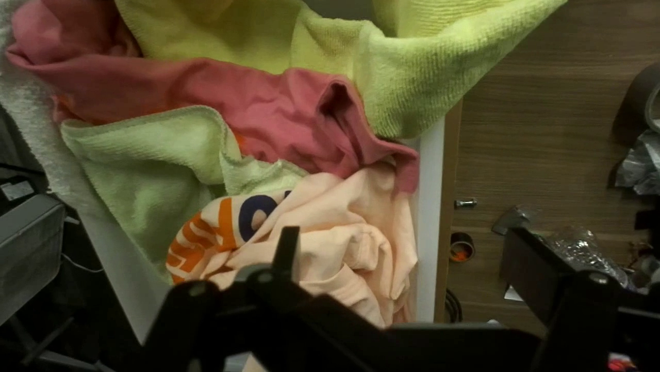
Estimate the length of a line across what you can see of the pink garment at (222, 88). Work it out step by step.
True span ≈ 19.3 cm
Edge pixels: (14, 42), (366, 121)
Span in the image = √((366 − 14)² + (121 − 42)²) = 361 px
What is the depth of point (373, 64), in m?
0.208
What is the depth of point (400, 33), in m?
0.200
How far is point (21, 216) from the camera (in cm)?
165.8
